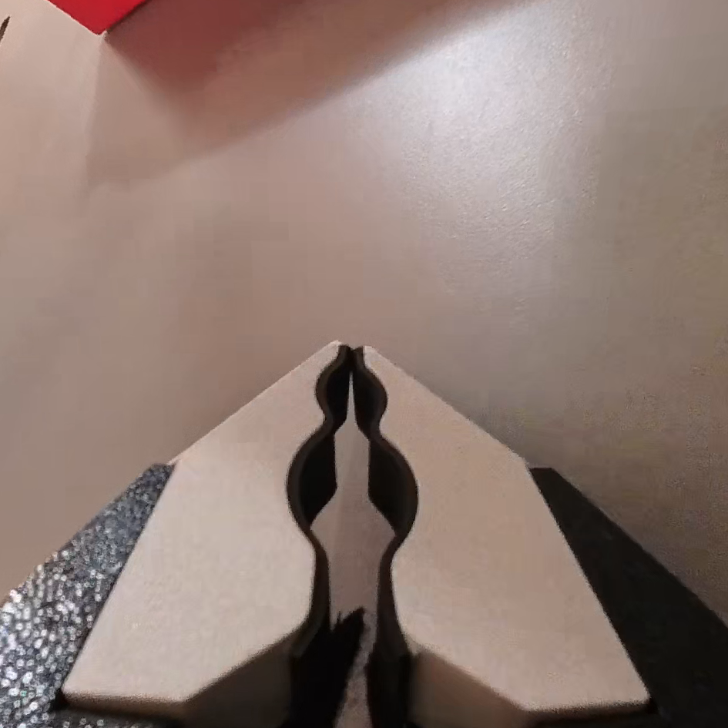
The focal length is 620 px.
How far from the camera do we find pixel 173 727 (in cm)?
5.9

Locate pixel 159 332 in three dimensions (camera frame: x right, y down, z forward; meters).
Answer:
(-0.080, -0.011, 0.242)

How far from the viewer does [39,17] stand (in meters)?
0.534

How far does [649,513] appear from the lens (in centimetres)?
11.6

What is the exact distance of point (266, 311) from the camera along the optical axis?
0.680 feet

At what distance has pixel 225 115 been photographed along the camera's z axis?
27.5 cm

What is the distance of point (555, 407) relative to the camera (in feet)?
0.444

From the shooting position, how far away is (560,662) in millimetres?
66

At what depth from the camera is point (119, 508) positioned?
8.6cm

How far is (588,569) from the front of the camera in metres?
0.077
